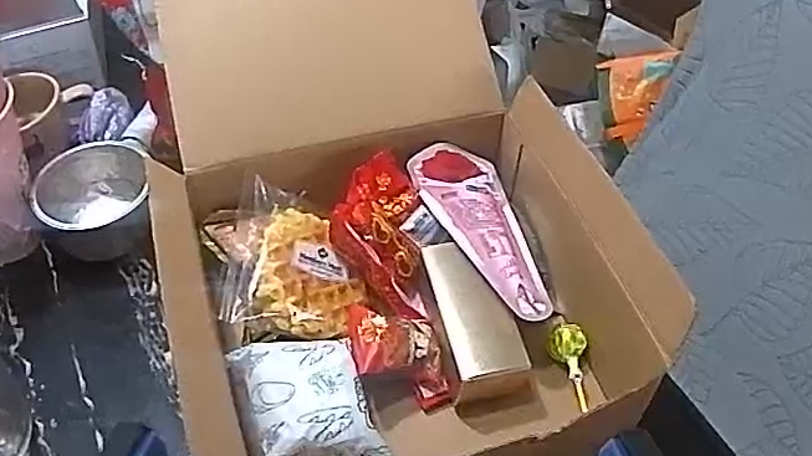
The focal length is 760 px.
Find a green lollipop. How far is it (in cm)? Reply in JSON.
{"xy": [566, 349], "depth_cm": 47.4}
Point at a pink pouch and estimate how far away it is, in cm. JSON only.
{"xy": [485, 228], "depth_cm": 49.3}
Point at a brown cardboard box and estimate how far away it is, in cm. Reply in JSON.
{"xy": [442, 390], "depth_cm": 46.8}
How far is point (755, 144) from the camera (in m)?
0.68
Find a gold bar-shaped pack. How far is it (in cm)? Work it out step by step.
Pixel: (475, 328)
Opposite edges: (461, 251), (498, 397)
Apparent span = √((498 - 461)² + (397 - 251)²) = 151 px
Real span ≈ 9.6 cm
Distance = focal length × real span / apparent span = 760 × 9.6 / 151 = 48.3 cm
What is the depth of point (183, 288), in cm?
40.3
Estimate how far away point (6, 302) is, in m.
0.52
